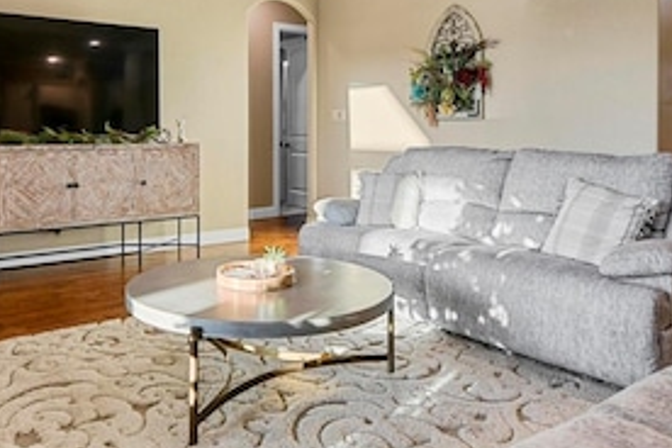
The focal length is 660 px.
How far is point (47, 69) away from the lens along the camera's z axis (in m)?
4.58

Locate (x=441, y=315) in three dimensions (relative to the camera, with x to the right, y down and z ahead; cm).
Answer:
(49, 41, 335)

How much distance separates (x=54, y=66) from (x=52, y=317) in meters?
2.06

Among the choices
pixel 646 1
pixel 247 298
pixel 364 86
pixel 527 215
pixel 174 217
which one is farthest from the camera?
pixel 364 86

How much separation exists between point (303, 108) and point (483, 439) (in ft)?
18.9

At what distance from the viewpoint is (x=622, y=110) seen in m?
4.53

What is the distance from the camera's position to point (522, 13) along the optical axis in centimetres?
497

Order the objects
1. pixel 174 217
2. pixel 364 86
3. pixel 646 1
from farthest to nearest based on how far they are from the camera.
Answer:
1. pixel 364 86
2. pixel 174 217
3. pixel 646 1

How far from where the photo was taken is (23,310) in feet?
12.0

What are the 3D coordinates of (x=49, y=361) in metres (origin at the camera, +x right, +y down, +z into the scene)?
(-1.28, 0.60, 2.89)

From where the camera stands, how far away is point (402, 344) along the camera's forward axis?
10.8 feet

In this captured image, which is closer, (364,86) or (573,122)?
(573,122)

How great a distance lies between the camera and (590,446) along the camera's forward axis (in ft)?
4.71

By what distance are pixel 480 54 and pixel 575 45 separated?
31.2 inches

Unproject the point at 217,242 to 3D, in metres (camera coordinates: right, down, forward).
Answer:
(-1.11, 0.14, 6.02)

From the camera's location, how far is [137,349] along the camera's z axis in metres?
3.09

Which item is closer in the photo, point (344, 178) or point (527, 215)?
point (527, 215)

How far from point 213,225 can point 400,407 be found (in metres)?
3.77

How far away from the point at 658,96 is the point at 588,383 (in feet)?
7.50

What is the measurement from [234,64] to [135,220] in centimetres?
190

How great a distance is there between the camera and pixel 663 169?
321 cm

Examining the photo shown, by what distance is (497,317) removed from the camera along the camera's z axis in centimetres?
311

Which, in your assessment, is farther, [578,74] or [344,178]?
[344,178]
